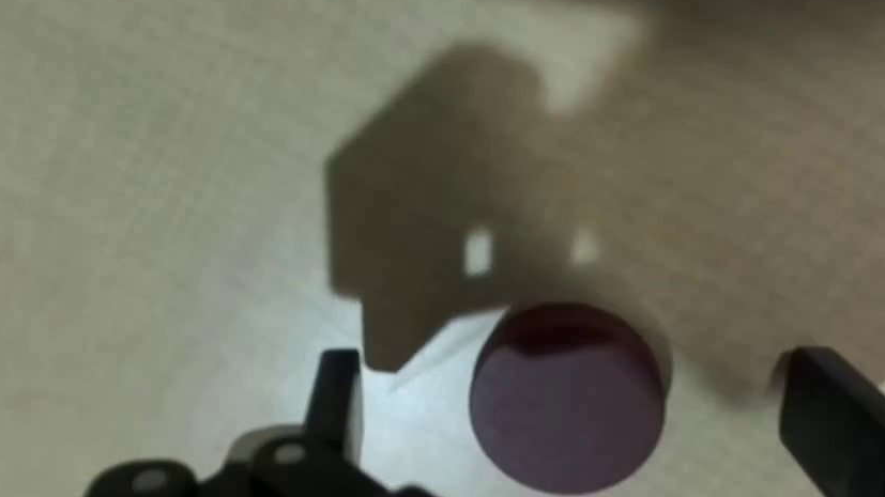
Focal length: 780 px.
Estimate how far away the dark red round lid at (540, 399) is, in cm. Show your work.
Physical span: about 4.0 cm
Edges: (470, 399), (665, 399)
Span in the image = 665 - 470 = 195 px
Depth = focal length * physical span / span in the image = 780 * 4.0 / 195 = 16.0 cm
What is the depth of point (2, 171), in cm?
17.6
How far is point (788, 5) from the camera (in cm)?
14.1
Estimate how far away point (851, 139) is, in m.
0.146
